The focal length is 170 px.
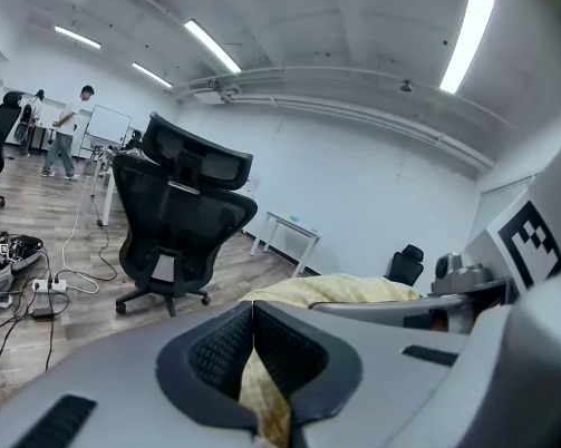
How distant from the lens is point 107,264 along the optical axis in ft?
2.857

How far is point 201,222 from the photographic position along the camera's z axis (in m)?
0.546

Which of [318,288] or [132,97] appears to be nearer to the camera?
[318,288]

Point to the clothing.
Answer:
[268, 405]

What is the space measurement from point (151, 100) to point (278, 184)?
4.721m

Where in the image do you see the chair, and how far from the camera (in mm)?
(179, 215), 502 mm

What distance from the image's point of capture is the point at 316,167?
2904 mm

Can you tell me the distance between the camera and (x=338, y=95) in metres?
2.585

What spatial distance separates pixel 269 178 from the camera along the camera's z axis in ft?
10.462

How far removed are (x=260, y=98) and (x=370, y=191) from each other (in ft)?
8.846

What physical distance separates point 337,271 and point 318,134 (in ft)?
7.980

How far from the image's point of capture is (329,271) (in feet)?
8.994

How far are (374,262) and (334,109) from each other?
97.86 inches

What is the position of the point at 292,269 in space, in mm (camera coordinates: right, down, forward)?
(210, 739, 2739)

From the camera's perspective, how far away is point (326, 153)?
2853 mm

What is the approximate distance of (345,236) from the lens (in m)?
2.689

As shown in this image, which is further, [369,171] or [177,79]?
[177,79]

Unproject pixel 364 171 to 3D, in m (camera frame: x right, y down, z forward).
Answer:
(1.392, -0.853, 2.637)

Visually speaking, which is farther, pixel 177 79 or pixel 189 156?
pixel 177 79
